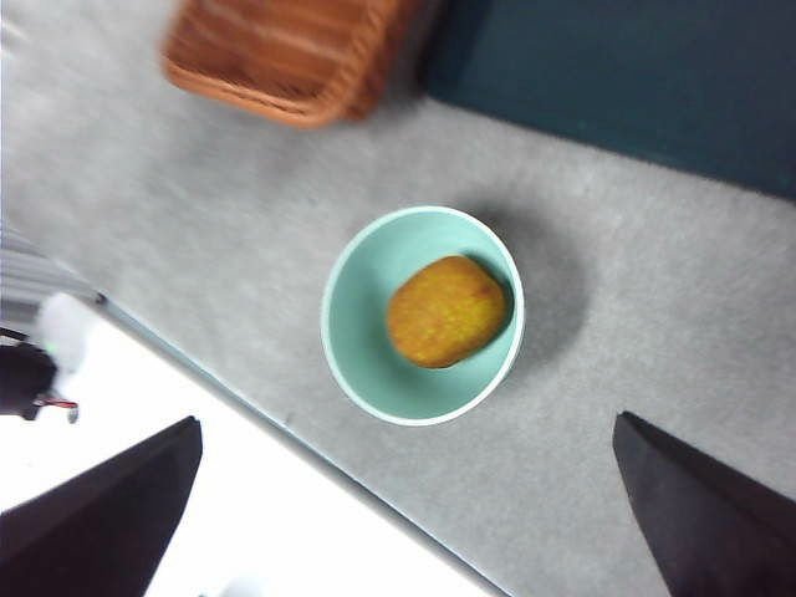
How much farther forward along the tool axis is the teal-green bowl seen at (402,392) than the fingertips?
That'd be 18.3 centimetres.
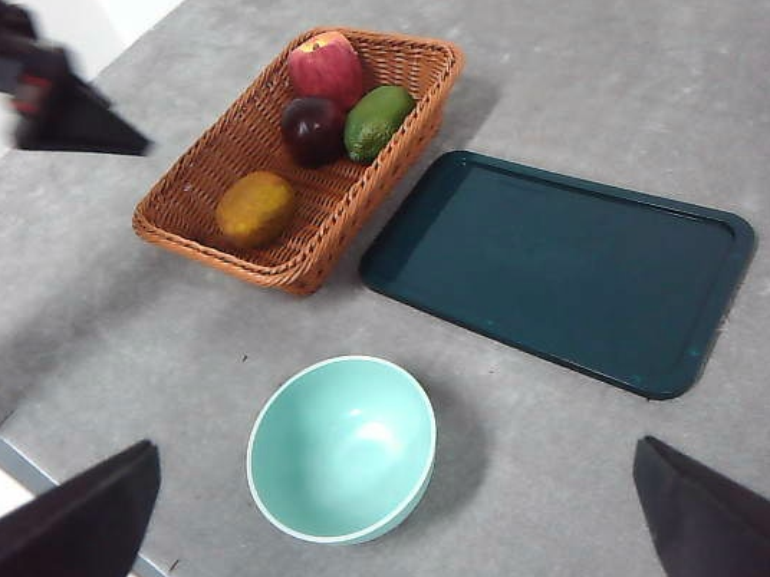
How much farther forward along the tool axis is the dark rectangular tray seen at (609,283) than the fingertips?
That'd be 34.2 centimetres.
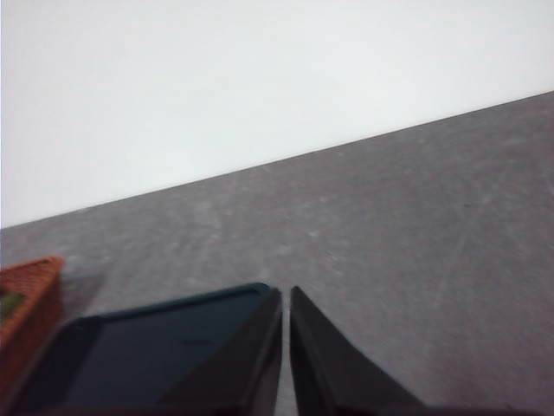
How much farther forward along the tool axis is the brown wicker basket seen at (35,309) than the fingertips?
That'd be 27.3 centimetres.
